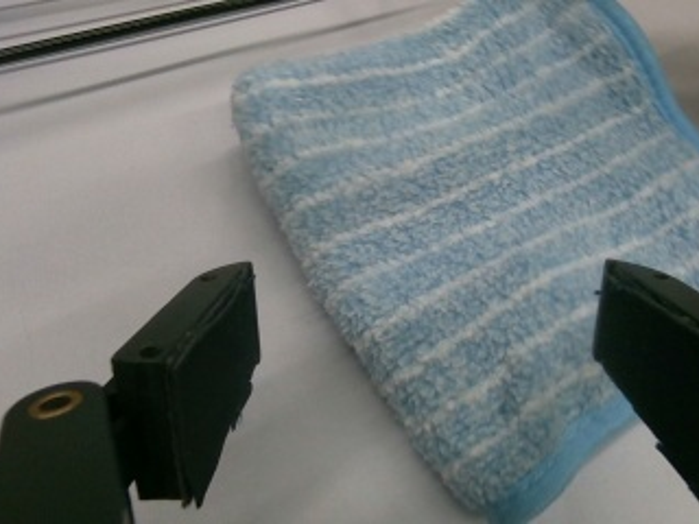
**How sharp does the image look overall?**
The image looks somewhat soft and grainy rather than crisp.

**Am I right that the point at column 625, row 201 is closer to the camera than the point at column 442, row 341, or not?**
no

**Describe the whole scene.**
A light blue cloth with white stripes and a brighter blue edge lies on a pale, smooth surface. Two dark gripper jaws reach in from the left and right sides. A dark strip in a pale, grooved frame runs across the upper left corner.

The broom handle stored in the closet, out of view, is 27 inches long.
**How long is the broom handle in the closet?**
27 inches

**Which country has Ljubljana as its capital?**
Slovenia

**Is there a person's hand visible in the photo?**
No, there isn't.

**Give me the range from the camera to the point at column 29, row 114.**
17.0 cm

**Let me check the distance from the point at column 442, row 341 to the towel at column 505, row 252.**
3.5 cm

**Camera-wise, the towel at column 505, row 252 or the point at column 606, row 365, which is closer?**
the point at column 606, row 365

